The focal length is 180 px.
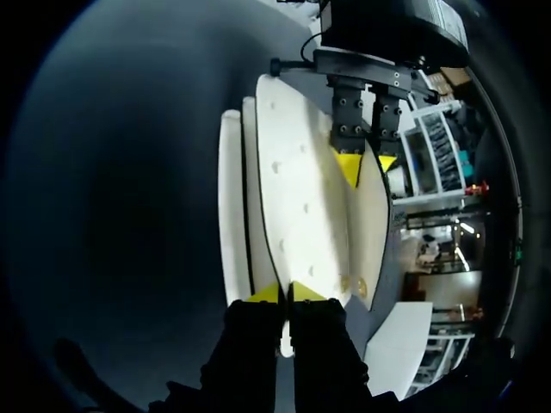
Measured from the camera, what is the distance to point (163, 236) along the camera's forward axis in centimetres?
10.5

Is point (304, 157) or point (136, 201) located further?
point (304, 157)

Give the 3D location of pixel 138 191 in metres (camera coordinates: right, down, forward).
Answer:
(-0.099, -0.015, 0.094)

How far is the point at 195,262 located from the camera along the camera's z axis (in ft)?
0.389

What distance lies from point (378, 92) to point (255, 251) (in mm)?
154

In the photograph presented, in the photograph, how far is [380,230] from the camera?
0.122 meters

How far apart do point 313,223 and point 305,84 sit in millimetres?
254

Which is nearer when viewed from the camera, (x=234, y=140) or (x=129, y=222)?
(x=129, y=222)

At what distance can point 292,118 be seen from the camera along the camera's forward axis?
13.9cm

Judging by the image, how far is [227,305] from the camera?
5.13 inches

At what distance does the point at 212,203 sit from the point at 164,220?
4.0 centimetres

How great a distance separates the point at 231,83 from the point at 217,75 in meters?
0.019

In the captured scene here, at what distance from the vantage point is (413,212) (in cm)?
223.7

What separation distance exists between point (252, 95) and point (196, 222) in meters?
0.150

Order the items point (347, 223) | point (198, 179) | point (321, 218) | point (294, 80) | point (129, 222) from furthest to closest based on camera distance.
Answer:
point (294, 80)
point (347, 223)
point (321, 218)
point (198, 179)
point (129, 222)

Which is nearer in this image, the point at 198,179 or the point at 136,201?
the point at 136,201

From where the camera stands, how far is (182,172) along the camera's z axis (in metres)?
0.119

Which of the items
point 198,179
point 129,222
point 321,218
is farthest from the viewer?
point 321,218

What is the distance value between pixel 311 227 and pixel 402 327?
0.462 meters

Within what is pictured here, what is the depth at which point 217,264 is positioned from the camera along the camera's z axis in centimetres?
13.1

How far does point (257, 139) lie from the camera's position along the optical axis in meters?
0.112

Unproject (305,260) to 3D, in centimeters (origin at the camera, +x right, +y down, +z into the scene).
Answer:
(1.5, 3.3, 12.9)

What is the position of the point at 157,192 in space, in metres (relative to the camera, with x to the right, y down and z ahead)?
(-0.088, -0.015, 0.105)
